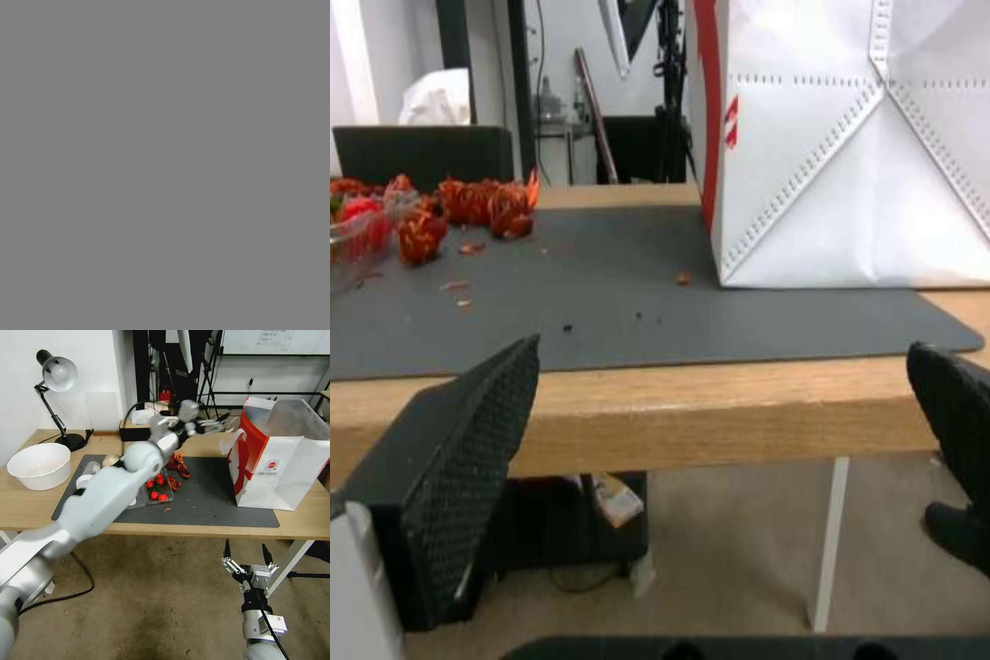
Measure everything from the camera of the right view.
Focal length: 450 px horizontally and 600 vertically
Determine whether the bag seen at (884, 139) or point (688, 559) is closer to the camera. The bag seen at (884, 139).
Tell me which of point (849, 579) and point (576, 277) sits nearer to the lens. Point (576, 277).
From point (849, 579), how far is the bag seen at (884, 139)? About 107.6 cm.
